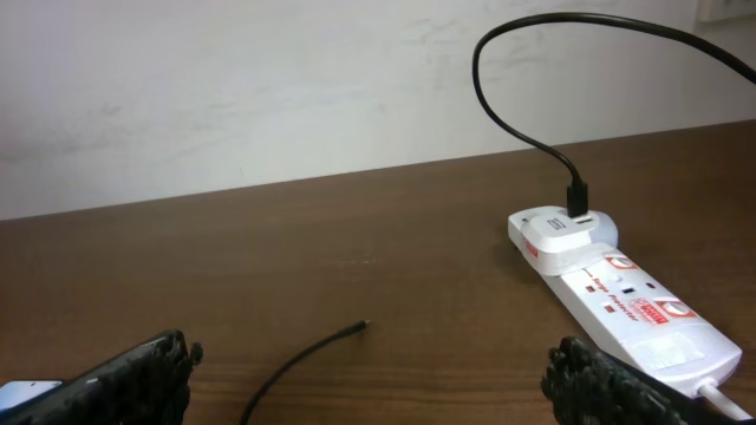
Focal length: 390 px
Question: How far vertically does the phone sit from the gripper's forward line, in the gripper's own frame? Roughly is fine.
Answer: 0.22 m down

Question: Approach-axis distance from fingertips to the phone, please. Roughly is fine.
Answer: Approx. 0.17 m

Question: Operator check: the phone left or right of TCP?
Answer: Left

